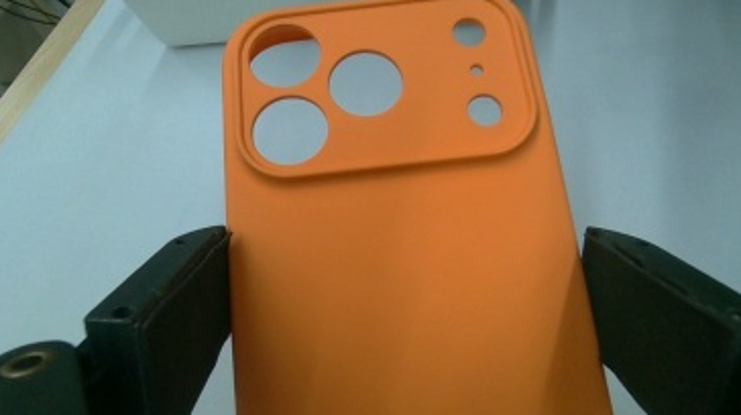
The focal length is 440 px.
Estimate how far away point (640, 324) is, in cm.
7.0
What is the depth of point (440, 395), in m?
0.079
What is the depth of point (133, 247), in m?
0.264
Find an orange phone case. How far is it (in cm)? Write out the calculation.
Pixel: (418, 363)
Opposite edges: (232, 244), (573, 227)
Apparent size = sqrt((573 - 232)^2 + (244 - 227)^2) = 341 px
Real size: about 6.7 cm
Depth = focal length * real size / apparent size = 440 * 6.7 / 341 = 8.6 cm
